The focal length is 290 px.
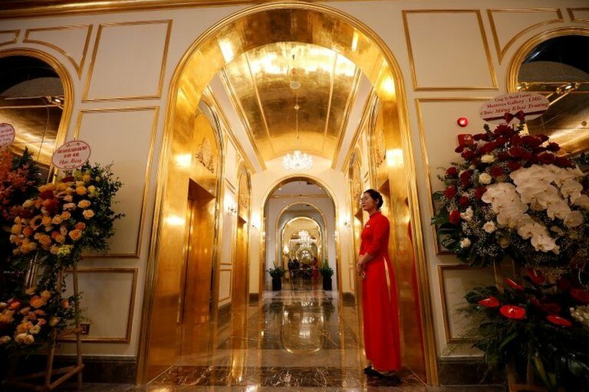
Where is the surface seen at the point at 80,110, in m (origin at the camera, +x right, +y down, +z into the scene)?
(-2.25, -0.90, 3.04)

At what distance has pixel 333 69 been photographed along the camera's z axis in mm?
5289

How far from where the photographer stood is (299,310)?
6.33 m

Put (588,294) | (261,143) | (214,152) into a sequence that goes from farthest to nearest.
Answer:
(261,143) > (214,152) > (588,294)

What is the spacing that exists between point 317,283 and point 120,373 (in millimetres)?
14538

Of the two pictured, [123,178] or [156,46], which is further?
[156,46]

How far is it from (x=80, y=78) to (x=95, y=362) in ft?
9.43

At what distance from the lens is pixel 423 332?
235cm

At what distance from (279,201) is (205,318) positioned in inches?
372

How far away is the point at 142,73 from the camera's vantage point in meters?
3.18

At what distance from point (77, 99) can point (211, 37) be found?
1596mm

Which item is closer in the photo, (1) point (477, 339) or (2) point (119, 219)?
(1) point (477, 339)

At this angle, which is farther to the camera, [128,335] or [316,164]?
[316,164]

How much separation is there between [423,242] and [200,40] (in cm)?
317

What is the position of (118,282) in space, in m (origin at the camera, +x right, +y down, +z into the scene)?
(-1.54, 0.76, 2.54)

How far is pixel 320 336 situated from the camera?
12.8 ft

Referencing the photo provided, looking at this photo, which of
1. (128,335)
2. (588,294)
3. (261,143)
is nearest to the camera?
(588,294)

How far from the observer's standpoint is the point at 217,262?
218 inches

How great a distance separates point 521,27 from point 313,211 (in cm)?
1489

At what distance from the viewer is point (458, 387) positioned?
219 centimetres

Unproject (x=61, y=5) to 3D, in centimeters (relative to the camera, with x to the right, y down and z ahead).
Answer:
(-279, -228, 347)

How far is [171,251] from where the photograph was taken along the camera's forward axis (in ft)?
9.14

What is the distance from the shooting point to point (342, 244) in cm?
883
